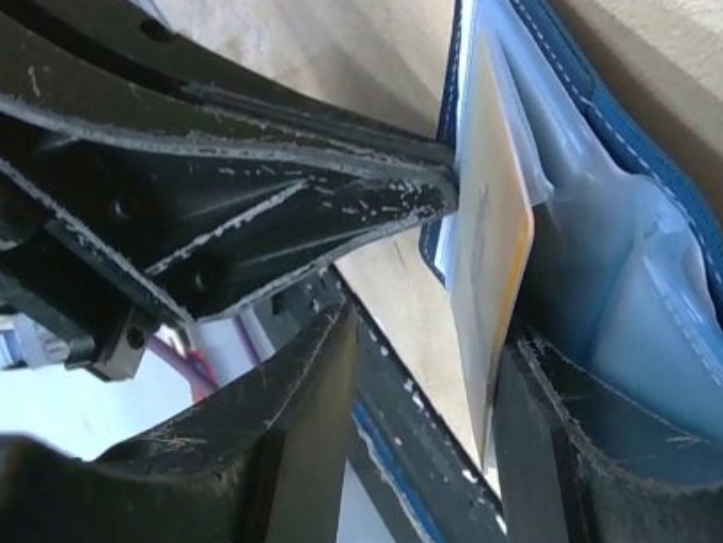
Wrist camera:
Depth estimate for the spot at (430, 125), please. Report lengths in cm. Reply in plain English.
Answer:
The depth of the spot at (430, 125) is 18.7 centimeters.
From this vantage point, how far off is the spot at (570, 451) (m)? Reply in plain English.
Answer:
The camera sees the spot at (570, 451) at a depth of 0.073 meters.
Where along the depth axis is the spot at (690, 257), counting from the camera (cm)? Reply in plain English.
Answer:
From where the picture was taken, the spot at (690, 257) is about 10.2 centimeters away.
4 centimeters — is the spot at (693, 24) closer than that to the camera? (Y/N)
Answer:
N
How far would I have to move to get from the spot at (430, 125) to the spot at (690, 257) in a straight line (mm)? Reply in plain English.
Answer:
The Euclidean distance from the spot at (430, 125) to the spot at (690, 257) measures 98 millimeters.
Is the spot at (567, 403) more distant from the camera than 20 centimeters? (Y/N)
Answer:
N
